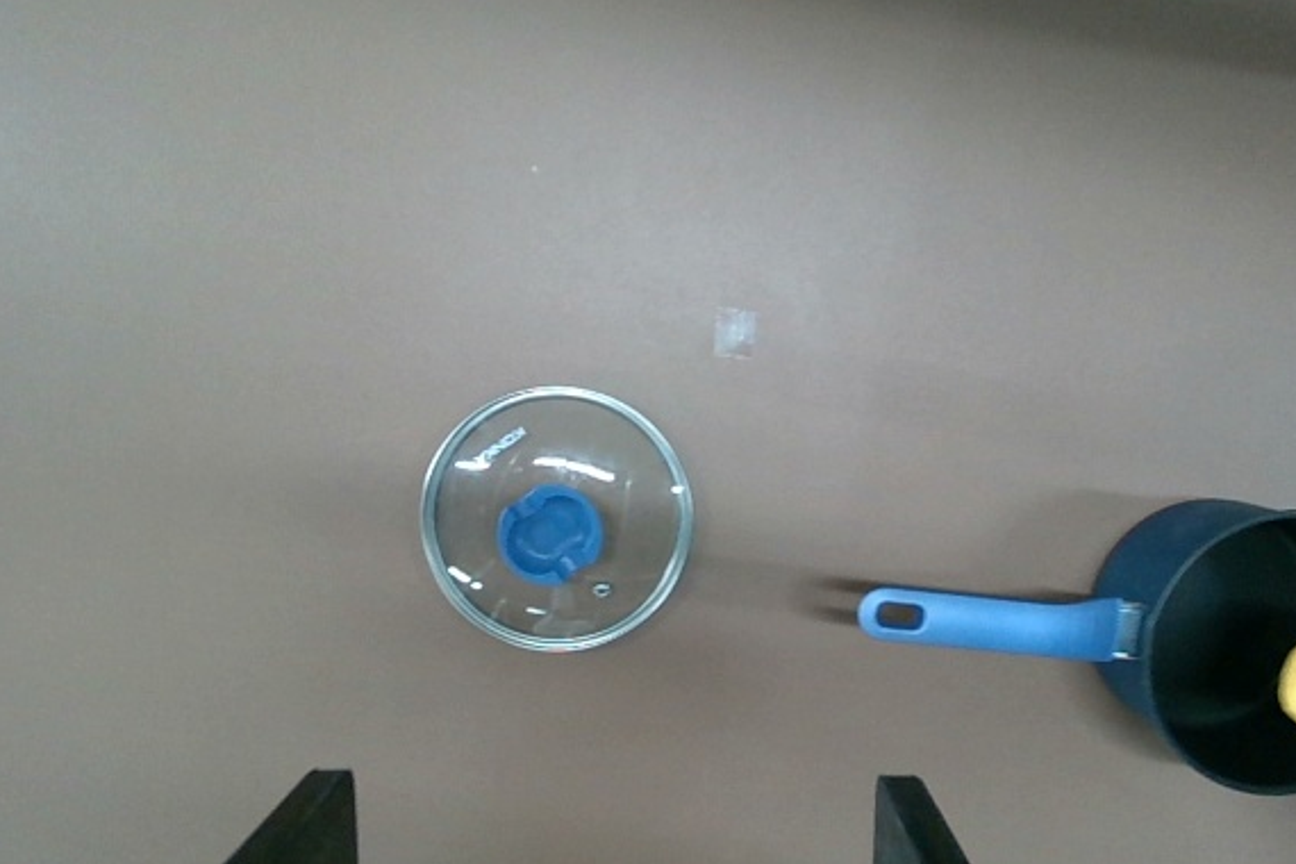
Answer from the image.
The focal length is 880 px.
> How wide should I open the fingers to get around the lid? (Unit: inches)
Looks like 6.8 in.
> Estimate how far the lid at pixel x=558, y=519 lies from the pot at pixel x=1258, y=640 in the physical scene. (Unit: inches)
Best guess: 18.4 in.
